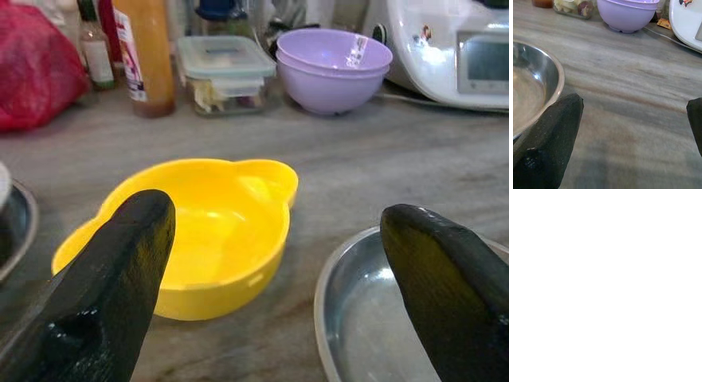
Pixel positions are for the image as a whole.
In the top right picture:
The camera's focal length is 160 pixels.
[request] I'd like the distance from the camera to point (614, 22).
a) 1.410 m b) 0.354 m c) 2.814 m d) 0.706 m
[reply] b
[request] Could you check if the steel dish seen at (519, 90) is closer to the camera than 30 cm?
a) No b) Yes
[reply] b
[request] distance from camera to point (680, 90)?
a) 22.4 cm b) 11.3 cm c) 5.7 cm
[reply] a
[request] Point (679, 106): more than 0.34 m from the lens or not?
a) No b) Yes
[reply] a
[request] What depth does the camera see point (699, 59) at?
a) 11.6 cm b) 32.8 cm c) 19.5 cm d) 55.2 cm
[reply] b
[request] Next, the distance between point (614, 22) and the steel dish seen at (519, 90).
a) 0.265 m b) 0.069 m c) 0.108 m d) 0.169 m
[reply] a
